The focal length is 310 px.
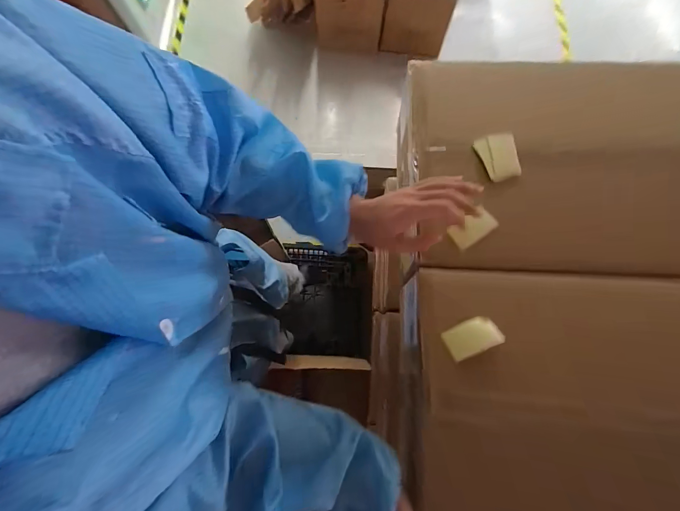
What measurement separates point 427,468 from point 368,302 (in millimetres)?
980

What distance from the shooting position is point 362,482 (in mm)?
382

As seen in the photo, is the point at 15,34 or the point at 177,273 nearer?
the point at 15,34

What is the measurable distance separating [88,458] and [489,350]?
41.9 centimetres

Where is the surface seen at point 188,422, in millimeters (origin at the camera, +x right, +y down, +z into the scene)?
(-148, 162, 297)

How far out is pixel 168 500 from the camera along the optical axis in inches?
10.51

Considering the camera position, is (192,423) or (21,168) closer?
(21,168)

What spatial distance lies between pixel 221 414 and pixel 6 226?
0.268m

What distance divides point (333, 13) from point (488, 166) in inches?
76.48

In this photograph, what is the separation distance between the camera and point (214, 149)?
34.4 cm

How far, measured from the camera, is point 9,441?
162 mm

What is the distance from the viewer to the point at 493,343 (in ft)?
1.283

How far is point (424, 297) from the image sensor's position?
1.408 ft

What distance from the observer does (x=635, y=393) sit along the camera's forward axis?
380 millimetres

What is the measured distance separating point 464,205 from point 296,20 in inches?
85.43

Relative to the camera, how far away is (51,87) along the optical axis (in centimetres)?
17.2

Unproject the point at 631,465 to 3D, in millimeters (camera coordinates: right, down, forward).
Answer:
(476, 343, 498)

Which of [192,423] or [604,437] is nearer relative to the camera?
[192,423]

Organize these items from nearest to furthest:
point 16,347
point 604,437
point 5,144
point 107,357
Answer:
point 5,144
point 16,347
point 107,357
point 604,437

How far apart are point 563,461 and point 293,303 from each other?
1.201m

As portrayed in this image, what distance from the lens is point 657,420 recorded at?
37.0 centimetres

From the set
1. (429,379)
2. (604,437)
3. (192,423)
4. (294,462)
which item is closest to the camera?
(192,423)

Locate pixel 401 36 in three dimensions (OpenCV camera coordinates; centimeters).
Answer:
(39.6, -140.5, 196.1)
